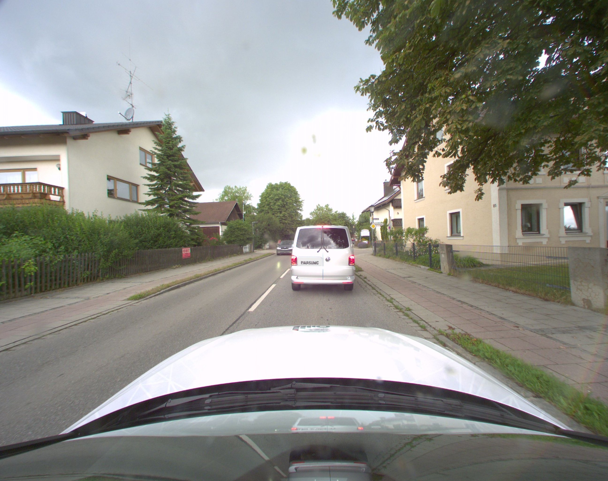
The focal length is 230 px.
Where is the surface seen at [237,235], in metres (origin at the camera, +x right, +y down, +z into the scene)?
(-7.27, -0.40, 23.21)

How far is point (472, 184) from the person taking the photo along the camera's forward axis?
38.5 feet

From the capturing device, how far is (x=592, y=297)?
410cm

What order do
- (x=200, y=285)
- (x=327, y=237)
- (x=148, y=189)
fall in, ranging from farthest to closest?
1. (x=148, y=189)
2. (x=200, y=285)
3. (x=327, y=237)

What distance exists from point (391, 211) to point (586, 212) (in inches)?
1033

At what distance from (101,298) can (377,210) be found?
41.7 metres

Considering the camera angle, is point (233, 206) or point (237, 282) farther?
point (233, 206)

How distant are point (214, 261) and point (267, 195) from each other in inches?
1381

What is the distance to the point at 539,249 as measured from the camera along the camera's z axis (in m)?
10.3

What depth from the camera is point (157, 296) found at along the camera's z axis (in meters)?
6.52

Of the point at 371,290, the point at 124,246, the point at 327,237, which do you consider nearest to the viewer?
the point at 327,237

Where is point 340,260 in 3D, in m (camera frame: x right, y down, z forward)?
(0.89, 0.59, 6.26)

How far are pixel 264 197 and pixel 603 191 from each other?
45751 mm

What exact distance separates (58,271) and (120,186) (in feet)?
34.6

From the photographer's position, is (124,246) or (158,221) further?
(158,221)

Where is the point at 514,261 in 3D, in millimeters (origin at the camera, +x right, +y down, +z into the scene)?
(9193, 972, 10159)

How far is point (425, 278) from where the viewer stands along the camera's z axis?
8082 millimetres

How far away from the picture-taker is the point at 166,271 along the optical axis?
37.6 ft

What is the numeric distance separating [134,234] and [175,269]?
289cm

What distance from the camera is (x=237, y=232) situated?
915 inches

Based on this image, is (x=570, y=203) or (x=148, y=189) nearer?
(x=570, y=203)

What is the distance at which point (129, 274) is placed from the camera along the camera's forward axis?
31.2 feet

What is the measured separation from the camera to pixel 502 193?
10.2m
